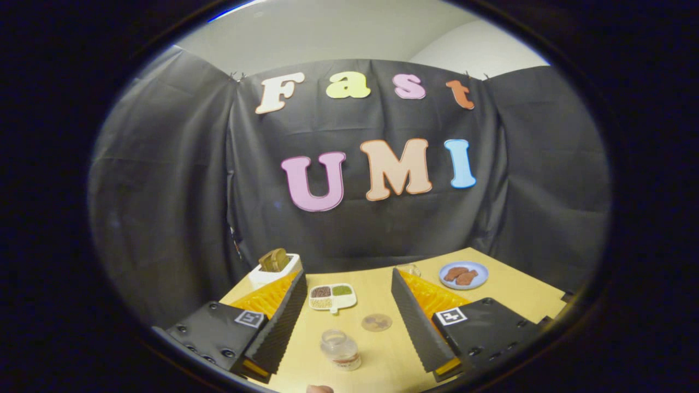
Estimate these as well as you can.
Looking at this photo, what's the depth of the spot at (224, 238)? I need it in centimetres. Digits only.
77.2
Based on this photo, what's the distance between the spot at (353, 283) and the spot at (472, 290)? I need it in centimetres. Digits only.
43.6
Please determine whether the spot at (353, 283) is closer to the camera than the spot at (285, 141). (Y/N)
Y
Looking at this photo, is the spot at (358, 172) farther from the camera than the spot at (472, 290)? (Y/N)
Y
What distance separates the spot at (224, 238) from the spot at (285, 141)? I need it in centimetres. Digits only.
67.4
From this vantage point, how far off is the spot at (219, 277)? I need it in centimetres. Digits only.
69.7
